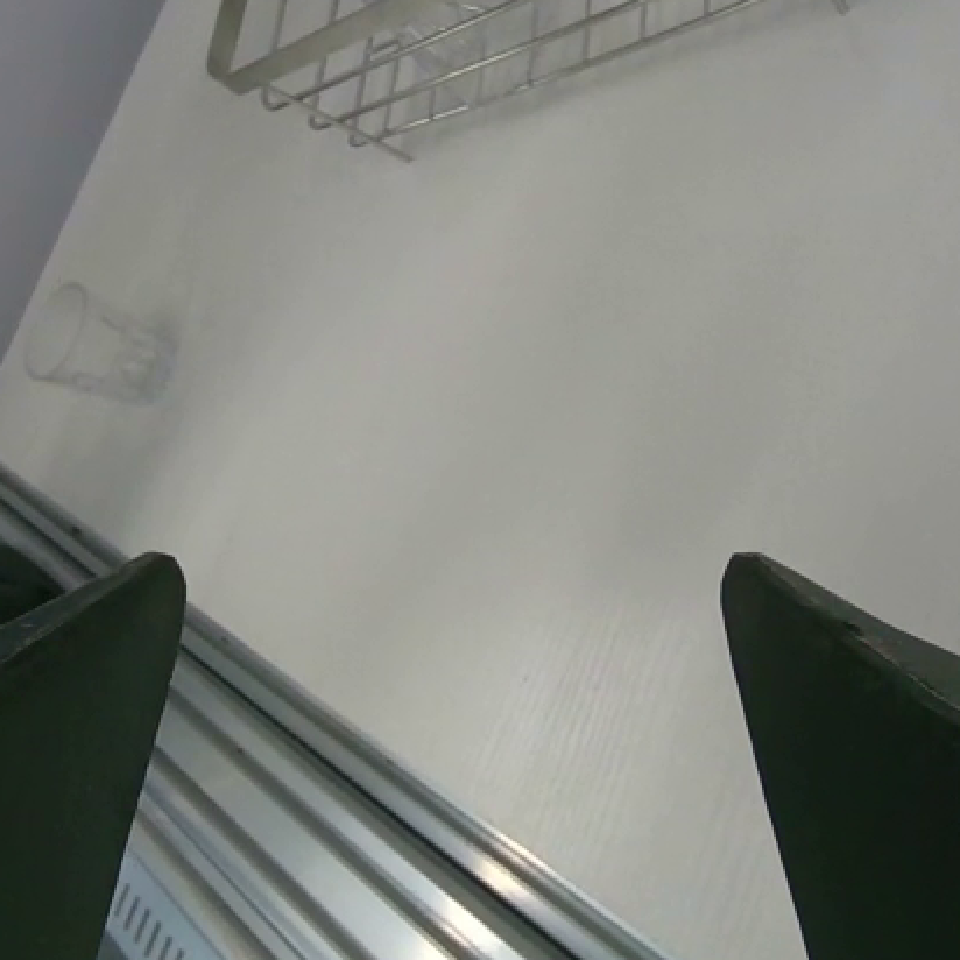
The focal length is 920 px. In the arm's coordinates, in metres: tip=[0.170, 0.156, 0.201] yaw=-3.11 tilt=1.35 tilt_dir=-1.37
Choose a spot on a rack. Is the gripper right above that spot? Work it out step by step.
Rack: at (392, 3)
Going straight down, the gripper lands at: (819, 704)
Offset right in the picture ≈ -0.092 m
Offset up in the picture ≈ 0.264 m
Picture right, in the arm's axes = (cos(yaw), sin(yaw)) = (cos(-3.11), sin(-3.11)) = (-1.000, -0.032)
Picture up, in the arm's axes = (-sin(yaw), cos(yaw)) = (0.032, -1.000)
Move = offset right × picture right + offset up × picture up = -0.092 × (-1.000, -0.032) + 0.264 × (0.032, -1.000) = (0.100, -0.261) m
New position = tip + move = (0.170, 0.156) + (0.100, -0.261) = (0.270, -0.105) m
Distance to move = √(0.100² + (-0.261)²) = 0.280 m
Lined up (within 0.02 m)? 0.280 ≥ 0.02, so no
